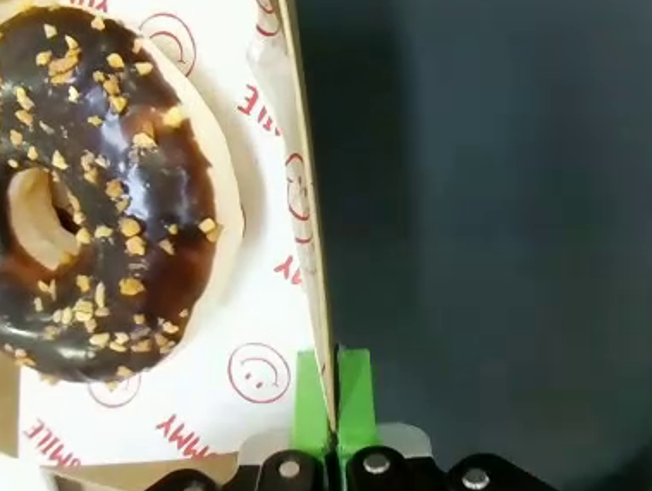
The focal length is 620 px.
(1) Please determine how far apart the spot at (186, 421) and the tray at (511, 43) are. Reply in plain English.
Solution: The spot at (186, 421) and the tray at (511, 43) sit about 14.5 cm from each other.
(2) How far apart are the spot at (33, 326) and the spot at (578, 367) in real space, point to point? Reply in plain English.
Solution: A straight line from the spot at (33, 326) to the spot at (578, 367) would be 17.1 cm long.
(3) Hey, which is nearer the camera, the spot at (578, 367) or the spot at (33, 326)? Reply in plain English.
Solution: Measured from the camera, the closer of the spot at (578, 367) and the spot at (33, 326) is the spot at (33, 326).
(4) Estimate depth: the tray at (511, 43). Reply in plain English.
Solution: Measured from the camera, the tray at (511, 43) is 18.1 cm away.
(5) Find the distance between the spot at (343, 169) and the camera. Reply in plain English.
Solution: Looking through the camera, the spot at (343, 169) is about 20.5 cm away.
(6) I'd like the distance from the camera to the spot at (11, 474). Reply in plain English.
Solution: The camera is separated from the spot at (11, 474) by 28.0 cm.
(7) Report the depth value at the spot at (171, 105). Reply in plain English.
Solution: From where the picture was taken, the spot at (171, 105) is about 11.8 cm away.
